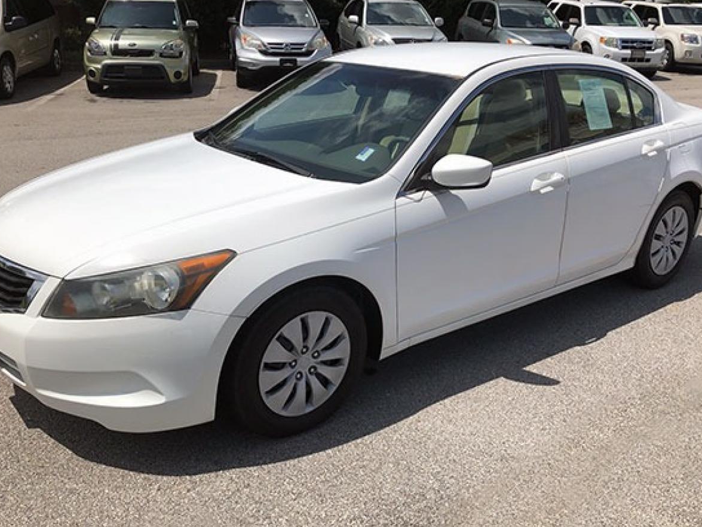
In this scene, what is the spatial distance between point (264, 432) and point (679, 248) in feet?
10.9

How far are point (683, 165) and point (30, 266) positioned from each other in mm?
3955

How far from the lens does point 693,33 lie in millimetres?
19987

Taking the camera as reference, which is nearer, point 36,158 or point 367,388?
point 367,388

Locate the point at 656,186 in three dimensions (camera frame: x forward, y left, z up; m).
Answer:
(4.88, -1.88, 0.47)

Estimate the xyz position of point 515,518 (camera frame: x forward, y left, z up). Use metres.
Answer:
(3.01, -0.62, -0.97)

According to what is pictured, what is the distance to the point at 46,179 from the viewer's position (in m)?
4.07

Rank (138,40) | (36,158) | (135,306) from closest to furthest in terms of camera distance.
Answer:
(135,306), (36,158), (138,40)

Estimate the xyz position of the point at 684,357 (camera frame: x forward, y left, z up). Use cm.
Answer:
(437, -183, -51)

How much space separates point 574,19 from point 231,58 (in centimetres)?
853

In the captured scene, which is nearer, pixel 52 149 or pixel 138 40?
pixel 52 149

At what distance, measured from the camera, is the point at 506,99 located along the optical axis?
13.8 feet

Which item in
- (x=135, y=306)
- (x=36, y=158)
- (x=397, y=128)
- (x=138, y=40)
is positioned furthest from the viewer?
(x=138, y=40)

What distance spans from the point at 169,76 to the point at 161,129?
2.81m

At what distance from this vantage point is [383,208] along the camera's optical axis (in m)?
3.56

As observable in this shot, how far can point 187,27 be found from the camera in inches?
569

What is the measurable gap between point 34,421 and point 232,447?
3.04 ft

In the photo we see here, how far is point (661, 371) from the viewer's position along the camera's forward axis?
419 centimetres

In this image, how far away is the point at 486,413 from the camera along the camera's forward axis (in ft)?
12.2

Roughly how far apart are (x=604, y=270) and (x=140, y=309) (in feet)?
9.62

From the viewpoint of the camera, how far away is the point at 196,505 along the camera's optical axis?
3035 millimetres

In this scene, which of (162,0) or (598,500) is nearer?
(598,500)

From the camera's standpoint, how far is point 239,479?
3198 mm
